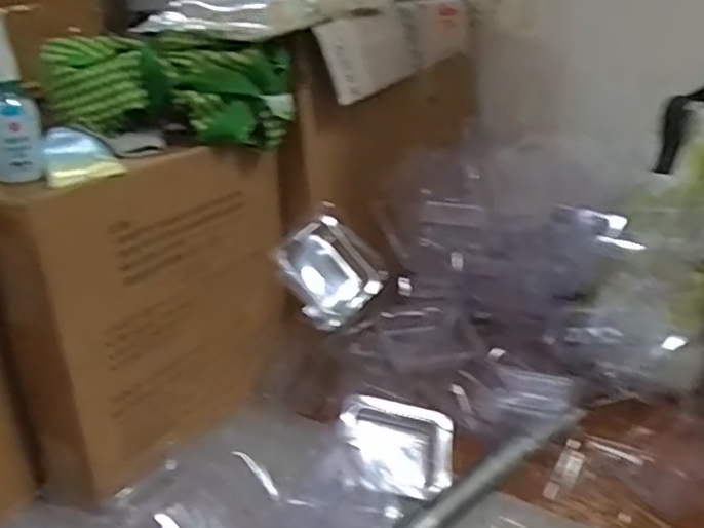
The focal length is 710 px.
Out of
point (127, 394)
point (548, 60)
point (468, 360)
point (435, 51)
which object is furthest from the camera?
point (548, 60)

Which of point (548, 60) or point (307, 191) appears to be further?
point (548, 60)

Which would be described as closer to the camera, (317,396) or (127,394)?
(127,394)

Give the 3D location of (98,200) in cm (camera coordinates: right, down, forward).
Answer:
(-20.1, -5.0, 55.8)

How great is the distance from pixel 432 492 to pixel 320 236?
26.2 cm

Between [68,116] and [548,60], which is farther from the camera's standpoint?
[548,60]

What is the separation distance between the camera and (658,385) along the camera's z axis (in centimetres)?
69.3

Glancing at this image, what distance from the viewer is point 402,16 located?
761 mm

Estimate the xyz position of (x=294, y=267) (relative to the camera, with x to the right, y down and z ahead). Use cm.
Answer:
(-5.7, 0.4, 69.5)

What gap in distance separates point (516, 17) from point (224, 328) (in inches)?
21.02

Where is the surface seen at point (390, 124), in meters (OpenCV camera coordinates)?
(0.043, -0.154, 0.782)

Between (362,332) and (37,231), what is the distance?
31.0 centimetres

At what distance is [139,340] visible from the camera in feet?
1.989

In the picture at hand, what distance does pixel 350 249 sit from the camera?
2.412 ft

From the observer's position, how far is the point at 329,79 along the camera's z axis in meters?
0.687

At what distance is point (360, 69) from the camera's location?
2.322ft

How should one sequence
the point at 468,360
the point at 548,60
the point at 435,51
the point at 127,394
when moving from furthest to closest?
the point at 548,60
the point at 435,51
the point at 468,360
the point at 127,394

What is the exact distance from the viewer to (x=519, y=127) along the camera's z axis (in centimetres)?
94.0

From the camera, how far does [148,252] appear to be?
590 mm

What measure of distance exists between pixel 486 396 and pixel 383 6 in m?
0.407

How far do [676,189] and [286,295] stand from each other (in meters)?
0.414

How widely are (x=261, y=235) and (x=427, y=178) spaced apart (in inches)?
7.30

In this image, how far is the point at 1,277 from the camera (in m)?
0.585
